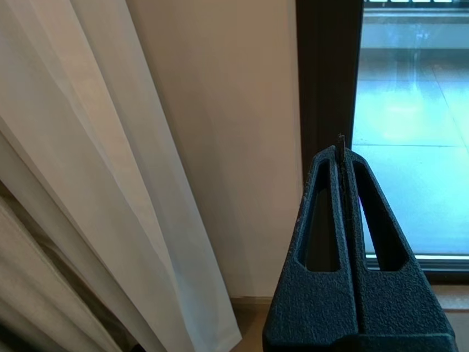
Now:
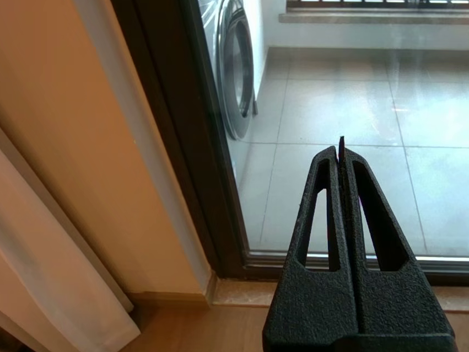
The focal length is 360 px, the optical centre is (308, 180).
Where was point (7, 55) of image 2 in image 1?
[193, 63]
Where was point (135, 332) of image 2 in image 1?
[238, 337]
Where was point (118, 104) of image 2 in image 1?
[287, 110]
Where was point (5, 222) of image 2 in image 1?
[166, 232]
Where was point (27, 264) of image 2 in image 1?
[176, 273]
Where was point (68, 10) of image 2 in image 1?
[273, 16]
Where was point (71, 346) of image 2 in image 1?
out of view
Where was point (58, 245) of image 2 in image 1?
[200, 253]
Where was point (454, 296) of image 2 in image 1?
out of view
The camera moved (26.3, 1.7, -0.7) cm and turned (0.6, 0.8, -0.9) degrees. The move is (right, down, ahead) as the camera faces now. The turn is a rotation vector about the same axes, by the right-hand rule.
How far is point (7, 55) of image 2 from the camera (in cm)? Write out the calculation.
In image 1: (193, 63)
Lens distortion: small
With the camera's turn undone = (193, 63) rotated by (-0.6, -0.8, 0.9) degrees = (190, 65)
Disparity in x = 190 − 7 = 183 px
Pixels from centre = 190 − 308 = -118 px
Depth = (focal length × move right − pixels from centre × move ahead) / disparity = (360 × 26.3 − (-118) × (-0.7)) / 183 = (9468 − 82.6) / 183 = 9385.4 / 183 = 51.3 cm
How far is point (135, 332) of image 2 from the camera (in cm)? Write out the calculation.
In image 1: (238, 337)
Lens distortion: small
With the camera's turn undone = (238, 337) rotated by (-0.6, -0.8, 0.9) degrees = (230, 341)
Disparity in x = 230 − 135 = 95 px
Pixels from centre = 230 − 308 = -78 px
Depth = (focal length × move right − pixels from centre × move ahead) / disparity = (360 × 26.3 − (-78) × (-0.7)) / 95 = (9468 − 54.6) / 95 = 9413.4 / 95 = 99.1 cm
